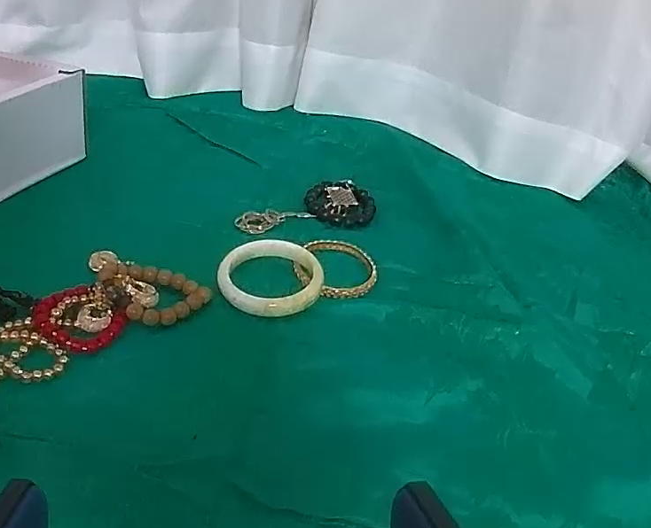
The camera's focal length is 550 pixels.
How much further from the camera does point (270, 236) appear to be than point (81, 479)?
21.1 cm

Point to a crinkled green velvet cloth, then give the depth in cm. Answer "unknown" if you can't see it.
(403, 433), 28.2 cm

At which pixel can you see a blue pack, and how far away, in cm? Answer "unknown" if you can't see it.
unknown

